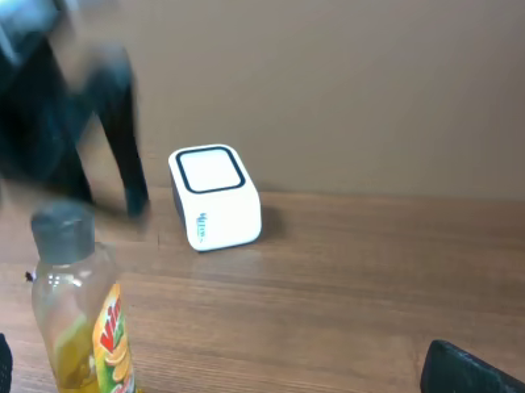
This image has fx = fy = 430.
How big is the sideways gap from the hand to the white barcode scanner, and which way?
left 0.5 centimetres

Ignoring left-right and up-down, how far ahead of the fingers along the gripper's axis is the white barcode scanner?
(a) 74.9 centimetres
(b) 36.9 centimetres
(b)

